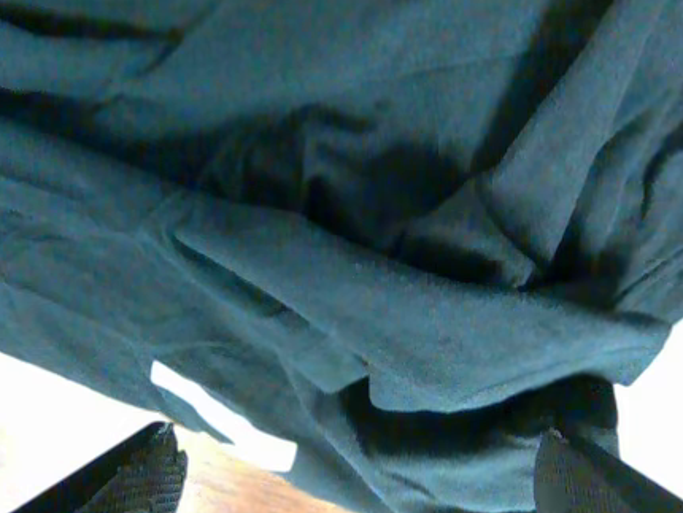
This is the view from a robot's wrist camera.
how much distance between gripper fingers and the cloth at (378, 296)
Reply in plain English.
Distance from the fingertips to the cloth at (378, 296): 0.080 m.
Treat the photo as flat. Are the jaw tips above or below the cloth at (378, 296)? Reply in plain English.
In the photo, the jaw tips are below the cloth at (378, 296).
